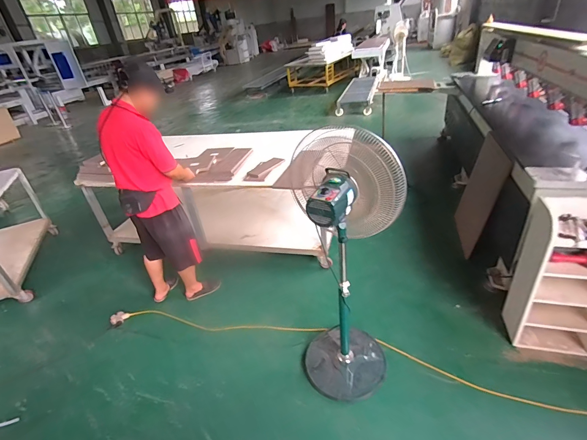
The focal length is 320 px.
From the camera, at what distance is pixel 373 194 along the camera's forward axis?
1378mm

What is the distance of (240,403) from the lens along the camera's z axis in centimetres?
183.6

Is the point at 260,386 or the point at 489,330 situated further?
the point at 489,330

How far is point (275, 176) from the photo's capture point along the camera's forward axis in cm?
254.0

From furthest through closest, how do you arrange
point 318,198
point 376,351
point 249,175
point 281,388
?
point 249,175
point 376,351
point 281,388
point 318,198

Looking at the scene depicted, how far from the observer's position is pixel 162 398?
6.377 feet

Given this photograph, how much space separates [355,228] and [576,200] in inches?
66.64

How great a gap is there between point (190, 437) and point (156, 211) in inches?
52.29

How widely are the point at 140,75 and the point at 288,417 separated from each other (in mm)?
2162

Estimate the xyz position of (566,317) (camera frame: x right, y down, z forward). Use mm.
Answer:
(1834, 655, 2164)

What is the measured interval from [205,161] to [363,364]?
1.971 m

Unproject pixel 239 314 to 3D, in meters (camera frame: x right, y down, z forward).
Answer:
(-0.429, 0.752, 2.561)

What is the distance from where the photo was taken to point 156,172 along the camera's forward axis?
2.018 meters

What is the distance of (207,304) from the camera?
267.0 centimetres

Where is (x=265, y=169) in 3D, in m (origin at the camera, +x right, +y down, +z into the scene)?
(-0.228, -0.412, 2.650)

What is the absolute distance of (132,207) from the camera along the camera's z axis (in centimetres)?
206.0

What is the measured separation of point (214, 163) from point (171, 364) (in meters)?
1.584

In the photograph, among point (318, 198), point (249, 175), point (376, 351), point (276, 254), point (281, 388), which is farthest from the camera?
point (276, 254)

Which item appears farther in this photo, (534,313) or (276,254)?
(276,254)

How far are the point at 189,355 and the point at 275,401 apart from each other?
29.41 inches

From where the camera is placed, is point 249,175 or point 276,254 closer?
point 249,175

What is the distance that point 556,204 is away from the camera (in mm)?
2081

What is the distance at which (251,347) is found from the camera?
211.8 cm
